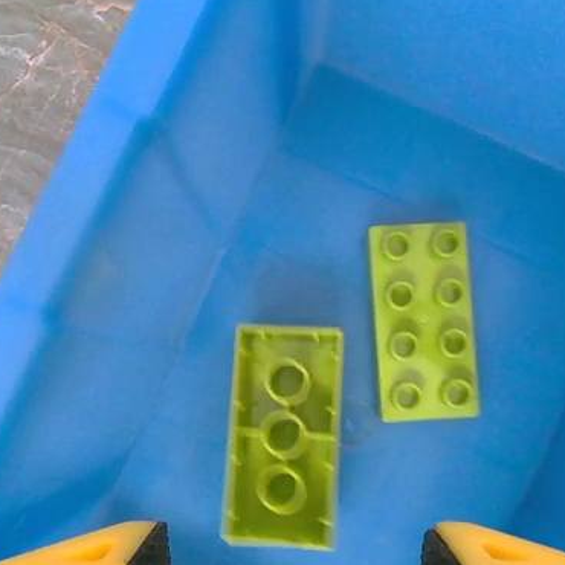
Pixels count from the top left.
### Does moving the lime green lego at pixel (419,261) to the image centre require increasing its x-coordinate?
no

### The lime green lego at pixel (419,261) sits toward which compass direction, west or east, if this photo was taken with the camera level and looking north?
east

